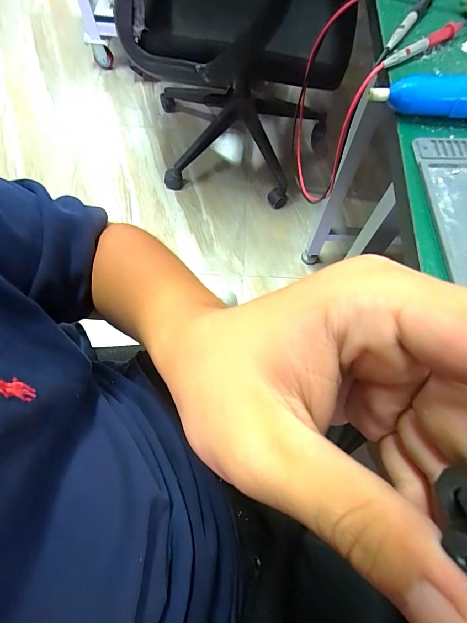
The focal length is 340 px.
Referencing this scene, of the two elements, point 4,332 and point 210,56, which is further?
point 210,56

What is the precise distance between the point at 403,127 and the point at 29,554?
404 mm

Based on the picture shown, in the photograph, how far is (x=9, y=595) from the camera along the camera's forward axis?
0.168m

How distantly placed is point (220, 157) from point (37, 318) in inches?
49.68

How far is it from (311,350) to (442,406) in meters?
0.036

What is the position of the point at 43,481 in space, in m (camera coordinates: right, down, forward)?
(-0.116, 0.105, 0.207)

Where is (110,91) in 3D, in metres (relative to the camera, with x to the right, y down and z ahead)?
(-0.496, -0.883, 1.446)

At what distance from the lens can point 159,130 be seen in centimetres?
133.5

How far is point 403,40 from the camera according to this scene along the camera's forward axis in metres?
0.337

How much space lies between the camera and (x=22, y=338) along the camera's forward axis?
0.228 meters

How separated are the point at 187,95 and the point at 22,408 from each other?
1368 millimetres

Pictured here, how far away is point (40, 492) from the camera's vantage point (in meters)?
0.203

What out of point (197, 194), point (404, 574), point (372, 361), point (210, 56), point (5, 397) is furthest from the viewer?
point (197, 194)

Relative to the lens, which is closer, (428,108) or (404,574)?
(404,574)

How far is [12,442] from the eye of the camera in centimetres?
18.9

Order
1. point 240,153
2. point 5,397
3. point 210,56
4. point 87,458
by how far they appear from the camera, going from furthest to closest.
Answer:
point 240,153 → point 210,56 → point 87,458 → point 5,397

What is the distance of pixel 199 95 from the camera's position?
4.078 feet

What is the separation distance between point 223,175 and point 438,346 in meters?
1.329

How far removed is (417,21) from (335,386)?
16.69 inches

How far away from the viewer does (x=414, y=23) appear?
34.2cm

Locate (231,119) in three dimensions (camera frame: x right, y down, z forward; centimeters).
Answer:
(-0.4, -65.3, 120.9)

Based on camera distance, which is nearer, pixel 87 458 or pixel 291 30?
pixel 87 458

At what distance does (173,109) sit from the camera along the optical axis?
1415 millimetres
